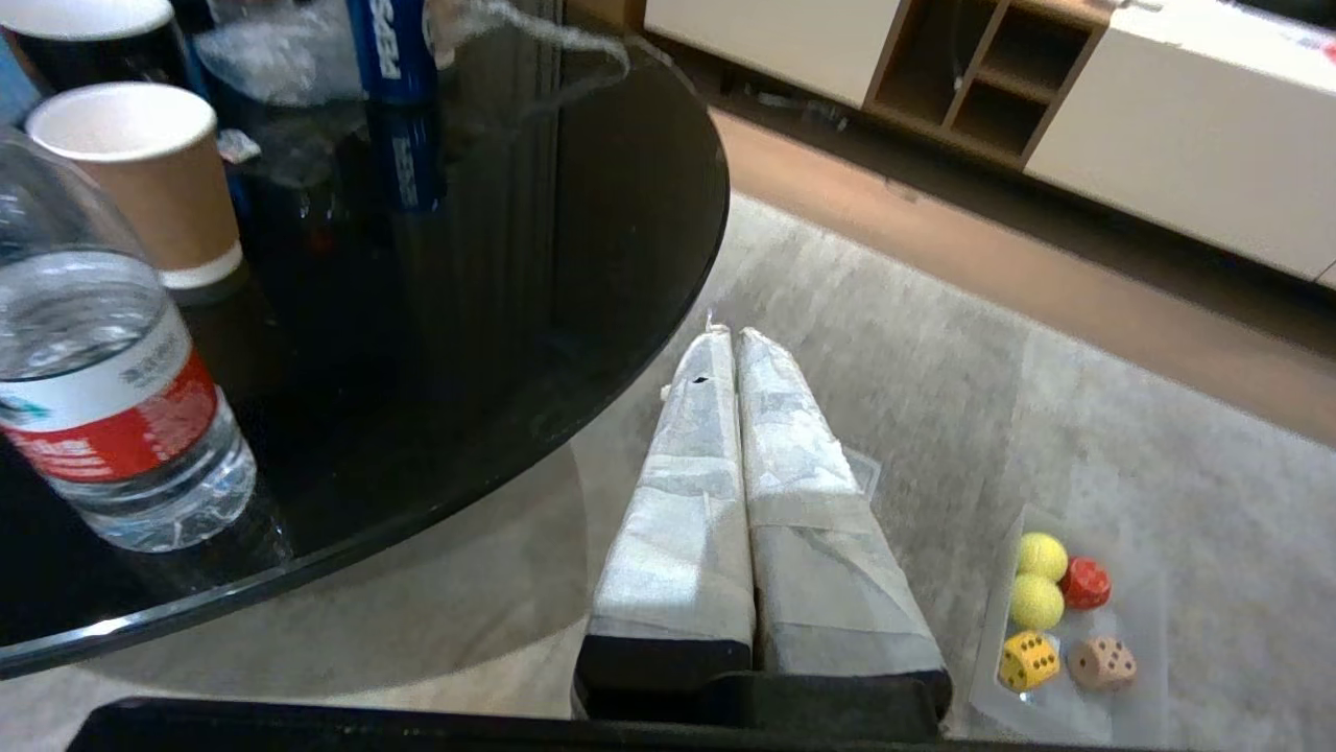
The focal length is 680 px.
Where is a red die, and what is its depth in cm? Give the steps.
Location: (1082, 586)
Edge pixels: (1084, 557), (1084, 609)
Size in the image = 609 − 557 = 52 px
Actual size ≈ 6.4 cm
Depth = focal length × actual size ÷ size in the image = 680 × 6.4 ÷ 52 = 83.7 cm
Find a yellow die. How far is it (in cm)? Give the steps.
Location: (1027, 670)
Edge pixels: (998, 676), (1050, 645)
Size in the image = √((1050 − 998)² + (676 − 645)²) = 61 px
Actual size ≈ 6.8 cm
Depth = focal length × actual size ÷ size in the image = 680 × 6.8 ÷ 61 = 75.8 cm
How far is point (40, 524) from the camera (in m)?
0.31
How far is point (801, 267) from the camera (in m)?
1.27
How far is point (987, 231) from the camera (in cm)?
149.0
